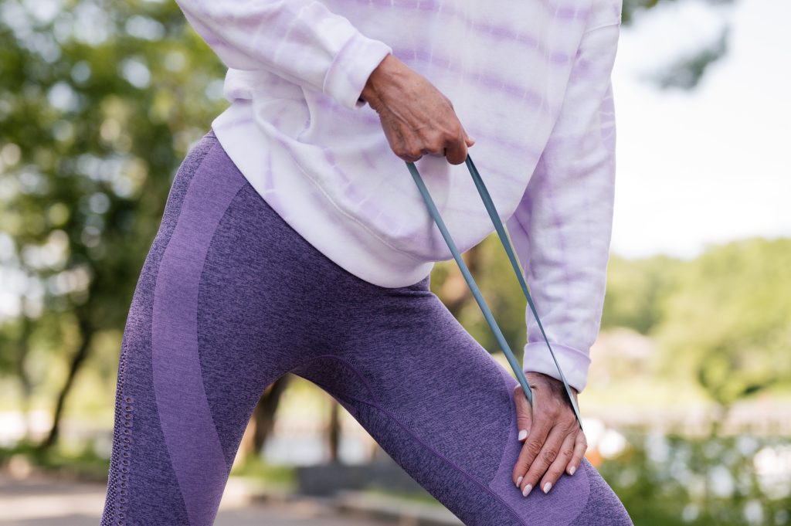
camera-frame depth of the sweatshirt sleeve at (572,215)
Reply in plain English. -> Looks like 1.55m.
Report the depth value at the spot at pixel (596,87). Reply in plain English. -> It's roughly 1.54m from the lens.
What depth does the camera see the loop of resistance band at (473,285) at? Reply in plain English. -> It's 1.45m away.
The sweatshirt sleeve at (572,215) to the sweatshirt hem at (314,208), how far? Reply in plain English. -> About 0.33m, straight-line.
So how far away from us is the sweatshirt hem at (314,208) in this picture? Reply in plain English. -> Close to 1.39m.
